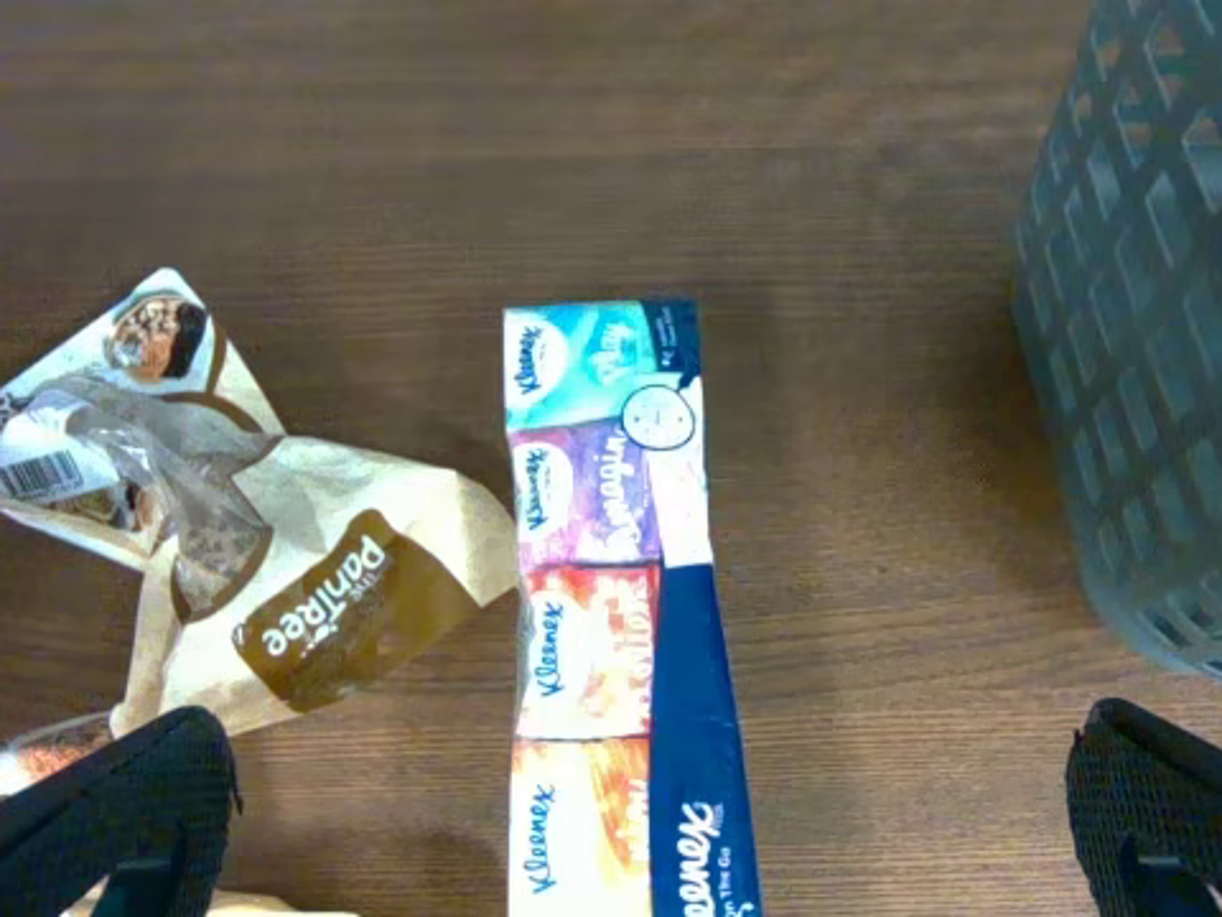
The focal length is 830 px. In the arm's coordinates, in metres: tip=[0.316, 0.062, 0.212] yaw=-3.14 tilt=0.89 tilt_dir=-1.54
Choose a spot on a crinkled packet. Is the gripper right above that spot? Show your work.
Crinkled packet: at (632, 836)
Spot straight below the gripper: (685, 806)
Gap right in the picture ~ -0.015 m
Gap up in the picture ~ -0.008 m
Picture right, in the arm's axes = (cos(yaw), sin(yaw)) = (cos(-3.14), sin(-3.14)) = (-1.000, -0.002)
Picture up, in the arm's axes = (-sin(yaw), cos(yaw)) = (0.002, -1.000)
Move = gap right * picture right + gap up * picture up = -0.015 * (-1.000, -0.002) + (-0.008) * (0.002, -1.000) = (0.015, 0.008) m
Target = tip + move = (0.316, 0.062) + (0.015, 0.008) = (0.331, 0.070) m
Length of the move = sqrt(0.015**2 + 0.008**2) = 0.017 m
Lined up (within 0.02 m)? 0.017 < 0.02, so yes
